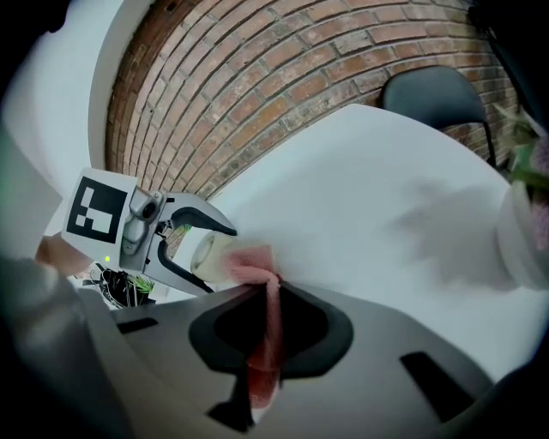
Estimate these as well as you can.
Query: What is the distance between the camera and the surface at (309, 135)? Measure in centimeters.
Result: Its depth is about 29.5 centimeters.
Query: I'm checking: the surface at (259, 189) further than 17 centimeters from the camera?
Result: Yes
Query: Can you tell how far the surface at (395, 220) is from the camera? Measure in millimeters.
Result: 78 millimeters.
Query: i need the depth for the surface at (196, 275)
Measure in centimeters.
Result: The depth is 14.4 centimeters.
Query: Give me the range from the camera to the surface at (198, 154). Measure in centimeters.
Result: Close to 43.4 centimeters.
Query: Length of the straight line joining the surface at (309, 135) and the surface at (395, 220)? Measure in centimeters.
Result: approx 30.1 centimeters
